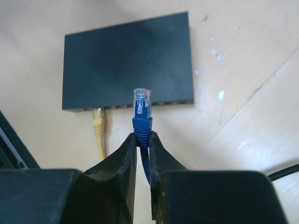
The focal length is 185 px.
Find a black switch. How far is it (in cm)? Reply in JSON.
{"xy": [126, 56], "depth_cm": 21.2}
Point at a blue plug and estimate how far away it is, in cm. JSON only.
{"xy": [141, 100], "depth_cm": 13.6}
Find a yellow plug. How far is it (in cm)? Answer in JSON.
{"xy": [98, 123], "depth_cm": 22.5}
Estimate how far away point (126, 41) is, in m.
0.21
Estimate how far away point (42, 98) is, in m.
0.26
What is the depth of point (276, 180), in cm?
18.0
